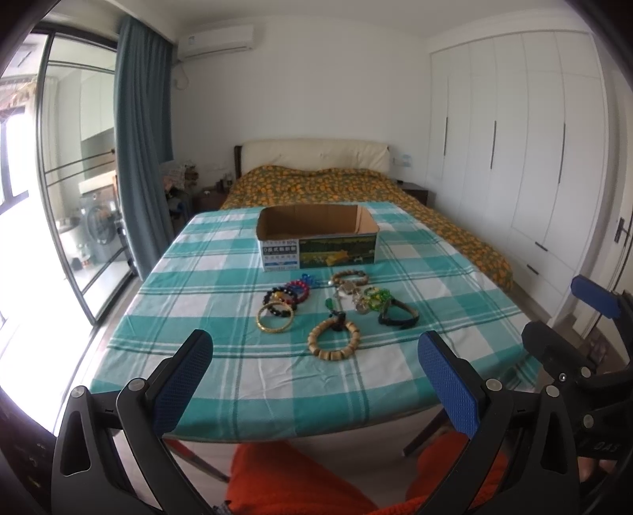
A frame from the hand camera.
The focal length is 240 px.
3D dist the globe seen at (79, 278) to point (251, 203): No globe in view.
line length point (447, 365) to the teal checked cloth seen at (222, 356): 0.35 metres.
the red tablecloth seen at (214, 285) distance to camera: Not in frame.
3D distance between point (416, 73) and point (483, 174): 1.57 metres.
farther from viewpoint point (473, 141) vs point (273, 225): Point (473, 141).
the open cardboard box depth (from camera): 0.54 metres.
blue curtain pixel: (144, 158)
